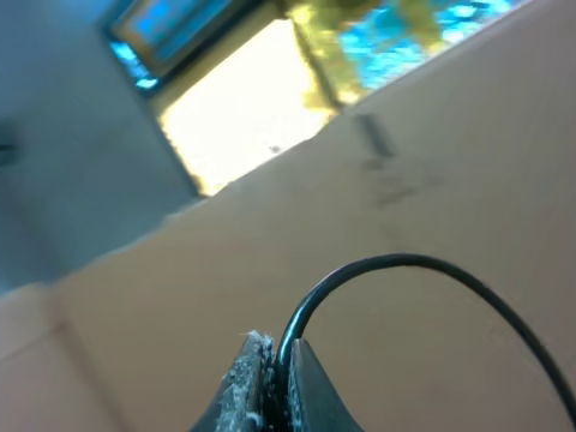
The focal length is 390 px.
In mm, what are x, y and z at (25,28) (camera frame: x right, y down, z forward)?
(-1691, -1211, 2478)

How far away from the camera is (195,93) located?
2.21 meters

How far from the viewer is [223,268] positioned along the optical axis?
2.283ft

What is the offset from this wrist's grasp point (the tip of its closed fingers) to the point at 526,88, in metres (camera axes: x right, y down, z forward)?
(0.267, -0.177, 0.337)

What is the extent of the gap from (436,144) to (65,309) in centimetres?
91.1

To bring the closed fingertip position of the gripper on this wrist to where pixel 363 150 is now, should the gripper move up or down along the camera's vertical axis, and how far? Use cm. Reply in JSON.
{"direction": "up", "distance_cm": 12.3}

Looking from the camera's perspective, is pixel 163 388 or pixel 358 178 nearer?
pixel 358 178

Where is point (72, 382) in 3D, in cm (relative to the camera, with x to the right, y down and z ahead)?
(-55.9, 43.2, 100.4)

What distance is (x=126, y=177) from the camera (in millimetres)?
2568

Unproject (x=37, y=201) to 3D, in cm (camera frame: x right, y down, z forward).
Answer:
(-186.2, -11.1, 287.6)

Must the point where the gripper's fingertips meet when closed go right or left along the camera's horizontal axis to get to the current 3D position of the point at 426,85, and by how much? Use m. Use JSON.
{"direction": "right", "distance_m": 0.169}

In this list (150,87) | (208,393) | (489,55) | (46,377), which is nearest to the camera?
(489,55)

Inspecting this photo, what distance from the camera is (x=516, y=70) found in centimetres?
43.2

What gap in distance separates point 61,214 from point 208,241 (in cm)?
263.4

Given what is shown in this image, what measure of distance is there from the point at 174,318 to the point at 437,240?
1.750 ft

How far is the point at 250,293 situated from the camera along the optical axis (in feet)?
2.26

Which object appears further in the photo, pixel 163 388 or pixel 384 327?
pixel 163 388

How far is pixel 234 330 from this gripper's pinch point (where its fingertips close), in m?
0.67

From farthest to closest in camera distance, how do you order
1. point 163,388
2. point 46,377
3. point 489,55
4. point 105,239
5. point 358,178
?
1. point 105,239
2. point 46,377
3. point 163,388
4. point 358,178
5. point 489,55

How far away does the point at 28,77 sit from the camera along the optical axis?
2586 millimetres

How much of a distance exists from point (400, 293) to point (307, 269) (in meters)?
0.15

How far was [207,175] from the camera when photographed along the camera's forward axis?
2.34m

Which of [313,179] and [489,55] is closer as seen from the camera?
[489,55]

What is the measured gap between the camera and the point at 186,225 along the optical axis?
0.70 metres

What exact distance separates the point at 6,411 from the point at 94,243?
2086 mm

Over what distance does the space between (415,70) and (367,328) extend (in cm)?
38.3

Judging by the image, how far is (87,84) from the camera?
2.46 m
